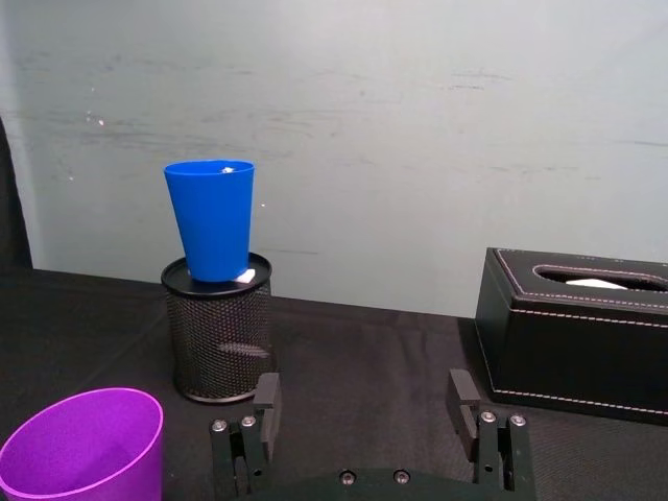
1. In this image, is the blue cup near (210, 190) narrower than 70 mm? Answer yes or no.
Yes
